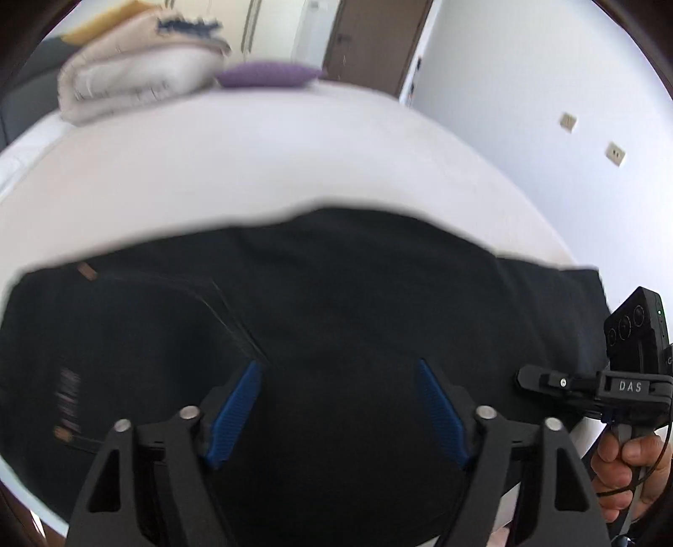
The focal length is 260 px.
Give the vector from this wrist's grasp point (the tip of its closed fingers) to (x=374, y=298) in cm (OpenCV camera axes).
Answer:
(2.8, -2.9, 5.4)

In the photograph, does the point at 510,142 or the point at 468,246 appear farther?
the point at 510,142

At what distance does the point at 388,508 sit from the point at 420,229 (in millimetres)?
229

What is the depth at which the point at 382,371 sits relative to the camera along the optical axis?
0.506ft

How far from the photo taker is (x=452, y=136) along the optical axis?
67.2 centimetres

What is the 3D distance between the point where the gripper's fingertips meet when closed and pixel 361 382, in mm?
31

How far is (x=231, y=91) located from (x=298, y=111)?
40.9 cm

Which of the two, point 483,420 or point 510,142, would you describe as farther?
point 510,142

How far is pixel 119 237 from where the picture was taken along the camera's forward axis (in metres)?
0.188

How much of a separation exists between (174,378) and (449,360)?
0.179 m

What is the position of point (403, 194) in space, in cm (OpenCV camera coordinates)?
(9.3, -13.1, 32.8)

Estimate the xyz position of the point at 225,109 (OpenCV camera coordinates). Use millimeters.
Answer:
(-282, -462, 498)

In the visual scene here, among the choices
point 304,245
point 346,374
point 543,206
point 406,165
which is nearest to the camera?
point 346,374

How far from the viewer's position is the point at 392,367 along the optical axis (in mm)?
157

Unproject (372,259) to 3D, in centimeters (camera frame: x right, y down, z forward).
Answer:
(2.9, -2.4, 20.4)

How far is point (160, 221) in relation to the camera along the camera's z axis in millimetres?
212

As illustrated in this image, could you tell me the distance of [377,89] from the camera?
7.568ft

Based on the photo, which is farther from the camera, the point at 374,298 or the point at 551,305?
the point at 551,305

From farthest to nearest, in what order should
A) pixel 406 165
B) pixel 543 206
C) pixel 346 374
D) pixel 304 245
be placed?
pixel 543 206, pixel 406 165, pixel 304 245, pixel 346 374

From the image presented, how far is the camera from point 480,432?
0.063 meters

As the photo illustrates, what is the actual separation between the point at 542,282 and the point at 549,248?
0.559 ft

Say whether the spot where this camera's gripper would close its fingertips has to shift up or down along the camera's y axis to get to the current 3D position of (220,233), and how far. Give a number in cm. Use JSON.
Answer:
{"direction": "up", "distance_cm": 8.3}

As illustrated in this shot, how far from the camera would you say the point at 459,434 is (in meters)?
0.063

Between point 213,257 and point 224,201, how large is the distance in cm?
9.6

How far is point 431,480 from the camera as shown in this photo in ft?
0.373

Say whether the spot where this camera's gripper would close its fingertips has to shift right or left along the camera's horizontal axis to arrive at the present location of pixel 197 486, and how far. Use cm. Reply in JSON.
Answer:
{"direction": "left", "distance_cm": 3.1}

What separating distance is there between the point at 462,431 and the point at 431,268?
0.167m
